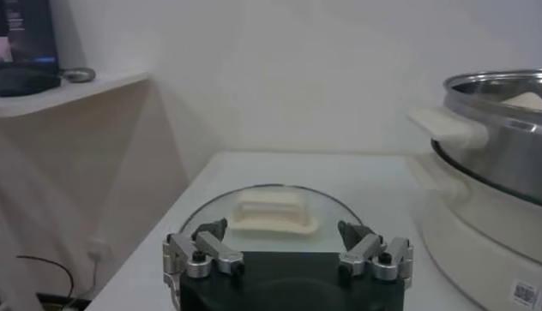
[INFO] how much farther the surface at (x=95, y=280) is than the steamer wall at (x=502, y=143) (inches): 32
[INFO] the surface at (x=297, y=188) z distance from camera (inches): 21
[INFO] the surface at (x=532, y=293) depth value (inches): 10
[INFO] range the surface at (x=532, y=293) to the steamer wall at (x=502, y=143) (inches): 5
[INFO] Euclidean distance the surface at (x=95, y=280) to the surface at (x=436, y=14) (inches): 52
